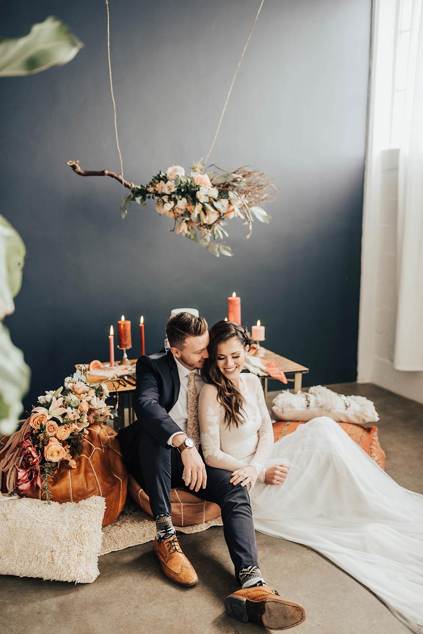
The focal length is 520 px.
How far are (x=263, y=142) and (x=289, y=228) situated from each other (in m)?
0.62

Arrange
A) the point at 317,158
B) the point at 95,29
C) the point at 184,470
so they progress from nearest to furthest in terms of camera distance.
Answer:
the point at 184,470 → the point at 95,29 → the point at 317,158

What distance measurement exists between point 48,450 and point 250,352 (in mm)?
1487

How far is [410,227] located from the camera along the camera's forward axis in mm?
3459

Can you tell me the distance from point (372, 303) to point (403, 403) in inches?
31.6

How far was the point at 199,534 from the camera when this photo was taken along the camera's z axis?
2152 mm

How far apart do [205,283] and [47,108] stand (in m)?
1.46

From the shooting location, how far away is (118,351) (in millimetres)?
3404

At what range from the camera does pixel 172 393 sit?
224 centimetres

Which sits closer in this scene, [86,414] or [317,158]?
[86,414]

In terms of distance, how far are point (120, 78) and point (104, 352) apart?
1711 mm

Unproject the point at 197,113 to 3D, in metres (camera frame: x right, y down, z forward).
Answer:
(-0.09, -1.33, 3.40)

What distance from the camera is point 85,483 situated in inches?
81.9

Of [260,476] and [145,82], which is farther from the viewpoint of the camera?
[145,82]

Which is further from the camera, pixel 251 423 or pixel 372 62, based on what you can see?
pixel 372 62

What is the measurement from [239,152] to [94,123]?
38.2 inches

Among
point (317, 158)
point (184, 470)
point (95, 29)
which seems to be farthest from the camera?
point (317, 158)

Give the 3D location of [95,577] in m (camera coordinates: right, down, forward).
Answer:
(-0.41, 0.92, 1.84)

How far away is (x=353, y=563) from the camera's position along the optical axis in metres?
1.86

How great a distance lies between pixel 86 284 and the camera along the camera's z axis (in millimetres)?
3309

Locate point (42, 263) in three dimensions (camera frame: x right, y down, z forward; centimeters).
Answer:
(-104, -33, 320)

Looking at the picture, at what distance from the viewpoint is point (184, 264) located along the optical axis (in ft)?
11.6

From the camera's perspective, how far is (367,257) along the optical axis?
397 cm
